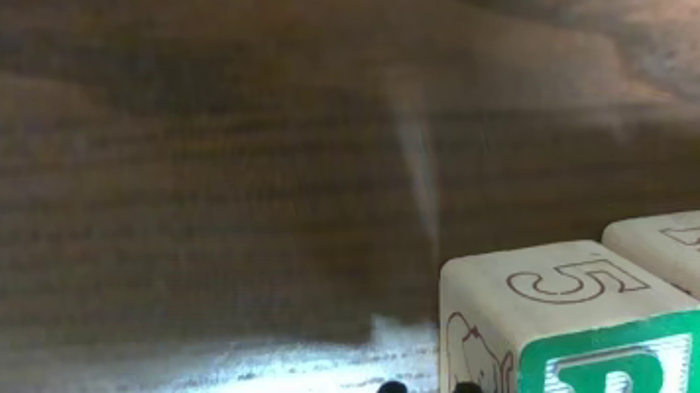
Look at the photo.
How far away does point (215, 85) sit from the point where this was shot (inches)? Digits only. 3.6
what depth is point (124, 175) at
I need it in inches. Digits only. 3.6
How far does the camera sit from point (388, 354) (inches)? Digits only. 4.3
